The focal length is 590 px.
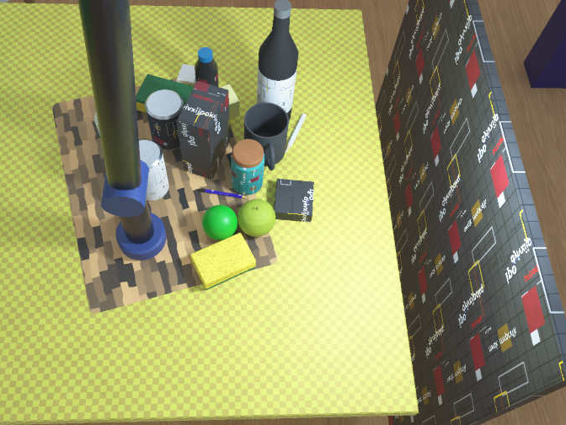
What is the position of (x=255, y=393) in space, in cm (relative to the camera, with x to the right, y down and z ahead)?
(-4.7, 30.6, 99.6)

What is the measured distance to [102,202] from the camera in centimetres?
91.6

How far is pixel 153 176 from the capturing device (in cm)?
108.3

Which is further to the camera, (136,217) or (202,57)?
(202,57)

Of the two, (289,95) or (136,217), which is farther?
(289,95)

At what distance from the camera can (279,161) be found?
1.221 m

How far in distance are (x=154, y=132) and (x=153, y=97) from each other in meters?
0.072

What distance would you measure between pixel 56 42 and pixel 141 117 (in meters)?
0.299

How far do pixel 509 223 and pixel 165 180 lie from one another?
2.037 ft

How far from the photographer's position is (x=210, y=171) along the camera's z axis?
116.4cm

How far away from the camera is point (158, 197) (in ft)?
3.778

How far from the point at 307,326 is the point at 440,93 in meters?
0.558

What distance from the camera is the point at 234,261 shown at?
1.075m

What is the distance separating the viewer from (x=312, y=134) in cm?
126.2

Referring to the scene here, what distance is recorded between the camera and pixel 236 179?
113.4cm

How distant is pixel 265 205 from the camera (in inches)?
43.30

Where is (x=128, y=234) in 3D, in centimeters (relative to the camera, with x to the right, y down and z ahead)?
(-27.7, 4.0, 105.0)

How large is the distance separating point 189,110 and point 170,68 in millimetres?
308

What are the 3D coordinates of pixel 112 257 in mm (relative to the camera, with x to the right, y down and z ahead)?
(-319, 84, 1095)

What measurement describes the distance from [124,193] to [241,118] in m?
0.435
